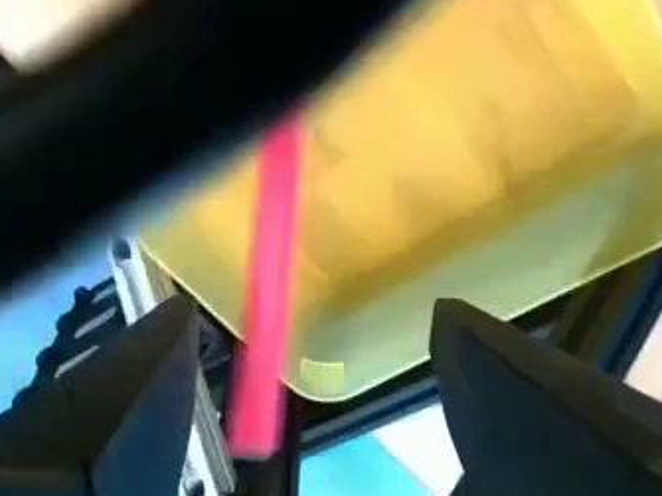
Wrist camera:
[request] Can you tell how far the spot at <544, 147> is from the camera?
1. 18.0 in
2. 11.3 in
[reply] 2. 11.3 in
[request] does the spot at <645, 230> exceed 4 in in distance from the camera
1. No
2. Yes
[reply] 2. Yes
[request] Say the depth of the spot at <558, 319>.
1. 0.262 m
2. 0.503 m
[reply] 1. 0.262 m
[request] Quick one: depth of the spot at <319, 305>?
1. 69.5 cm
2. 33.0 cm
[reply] 2. 33.0 cm
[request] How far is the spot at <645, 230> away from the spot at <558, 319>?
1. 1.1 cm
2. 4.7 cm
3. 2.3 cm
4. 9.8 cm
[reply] 2. 4.7 cm
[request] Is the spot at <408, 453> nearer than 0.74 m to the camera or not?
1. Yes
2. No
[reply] 1. Yes
